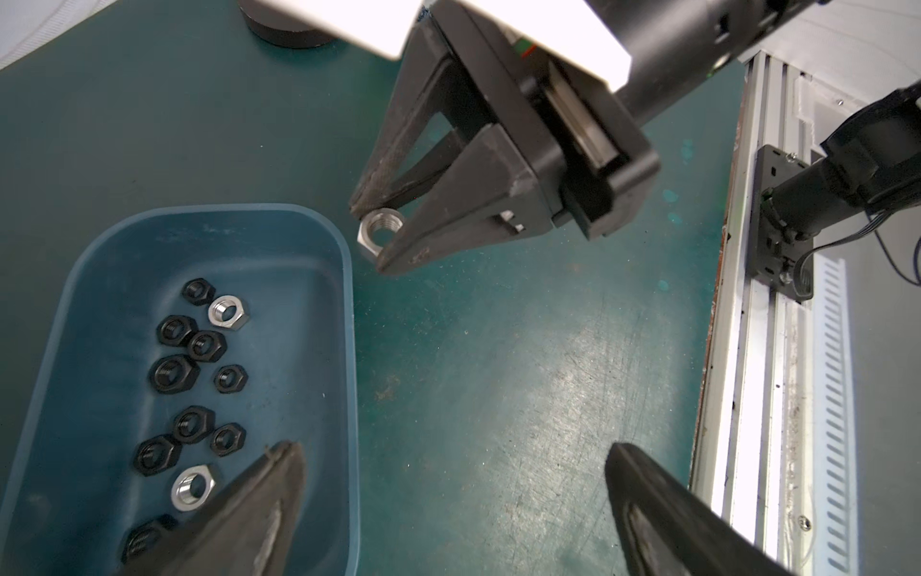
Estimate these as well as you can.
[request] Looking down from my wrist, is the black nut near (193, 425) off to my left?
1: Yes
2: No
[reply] 1
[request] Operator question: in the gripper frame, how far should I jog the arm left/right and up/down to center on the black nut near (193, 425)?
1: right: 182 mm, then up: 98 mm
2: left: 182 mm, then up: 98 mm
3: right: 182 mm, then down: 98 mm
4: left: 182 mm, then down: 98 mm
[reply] 4
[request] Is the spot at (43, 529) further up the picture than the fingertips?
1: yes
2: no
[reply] 2
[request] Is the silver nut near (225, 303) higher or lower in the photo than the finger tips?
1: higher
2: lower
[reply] 1
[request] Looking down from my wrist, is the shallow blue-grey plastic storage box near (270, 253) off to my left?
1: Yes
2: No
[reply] 1
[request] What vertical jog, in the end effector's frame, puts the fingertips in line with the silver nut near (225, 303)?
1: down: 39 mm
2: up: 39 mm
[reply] 1
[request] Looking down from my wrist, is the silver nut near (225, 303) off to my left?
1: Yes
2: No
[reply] 1
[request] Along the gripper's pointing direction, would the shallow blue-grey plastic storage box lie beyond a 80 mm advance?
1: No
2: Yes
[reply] 2
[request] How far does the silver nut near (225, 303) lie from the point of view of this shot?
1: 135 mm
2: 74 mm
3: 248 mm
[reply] 3
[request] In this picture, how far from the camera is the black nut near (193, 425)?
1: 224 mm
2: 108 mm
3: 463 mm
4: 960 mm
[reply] 1
